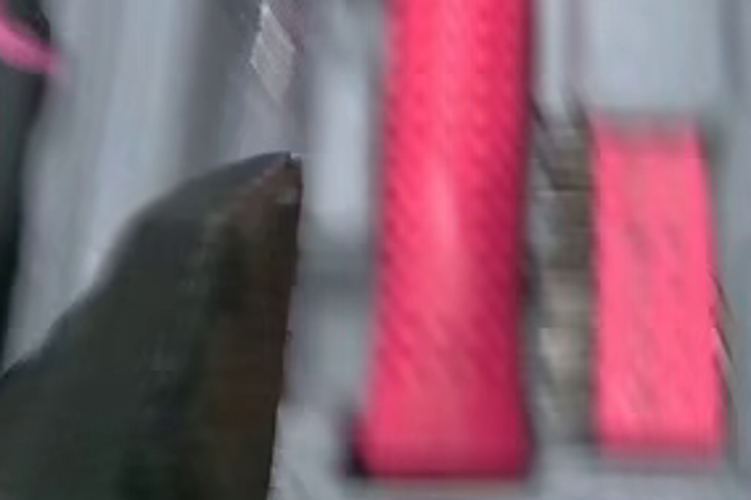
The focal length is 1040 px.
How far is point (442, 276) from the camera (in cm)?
14.5
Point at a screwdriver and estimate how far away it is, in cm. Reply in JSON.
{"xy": [448, 400], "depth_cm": 13.9}
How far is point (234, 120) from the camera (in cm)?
16.4
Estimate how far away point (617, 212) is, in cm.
14.8
